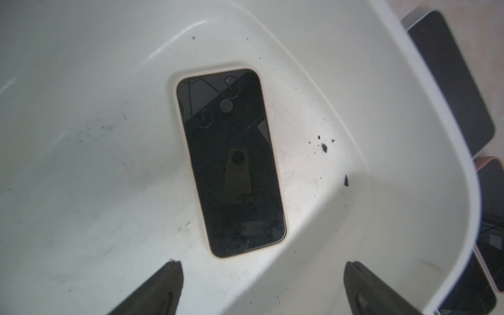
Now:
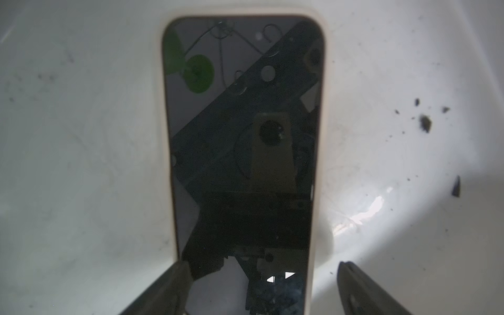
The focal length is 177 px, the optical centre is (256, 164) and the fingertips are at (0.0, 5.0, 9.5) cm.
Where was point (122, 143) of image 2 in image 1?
[153, 165]
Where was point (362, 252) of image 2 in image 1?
[302, 223]
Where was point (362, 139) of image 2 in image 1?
[294, 157]
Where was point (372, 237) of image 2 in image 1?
[306, 213]
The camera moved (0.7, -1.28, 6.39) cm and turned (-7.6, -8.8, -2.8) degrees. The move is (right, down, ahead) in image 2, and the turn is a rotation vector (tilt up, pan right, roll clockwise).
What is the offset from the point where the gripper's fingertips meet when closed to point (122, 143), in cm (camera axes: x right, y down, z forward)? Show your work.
Same point in image 1: (153, 165)
Lens distortion: small
Corrected for the turn = (153, 165) rotated by (7.6, 8.8, 2.8) degrees = (187, 138)
Shift in x = 187 - 122 = 65 px
Pixels from centre = 187 - 256 = -69 px
Depth = (focal length * move right - pixels from centre * move ahead) / shift = (177 * 0.7 - (-69) * 6.39) / 65 = (123.9 - (-440.91)) / 65 = 564.81 / 65 = 8.7 cm
Right of the camera = (x - centre x) * depth / focal length = (122 - 256) * 8.7 / 177 = -6.6 cm
Down from the camera = (y - centre y) * depth / focal length = (143 - 164) * 8.7 / 177 = -1.0 cm
Offset = (right, down, depth) - fingertips = (-6.6, -1.0, 8.7) - (0.0, 5.0, 9.5) = (-6.6, -6.0, -0.8) cm
Between the fingers? no
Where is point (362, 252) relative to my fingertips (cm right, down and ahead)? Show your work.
Same point in image 1: (302, 223)
Lens distortion: small
Corrected for the turn = (302, 223) rotated by (7.6, 8.8, 2.8) degrees = (328, 203)
Shift in y = 203 - 252 = -49 px
Pixels from centre = 203 - 164 = 39 px
Depth = (focal length * move down - pixels from centre * move ahead) / shift = (177 * (-1.28) - 39 * 6.39) / (-49) = (-226.56 - 249.21) / (-49) = -475.77 / (-49) = 9.7 cm
Right of the camera ~ 5.8 cm
Down from the camera ~ 4.5 cm
Offset = (right, down, depth) - fingertips = (5.8, 4.5, 9.7) - (0.0, 5.0, 9.5) = (5.8, -0.5, 0.2) cm
Between the fingers? no
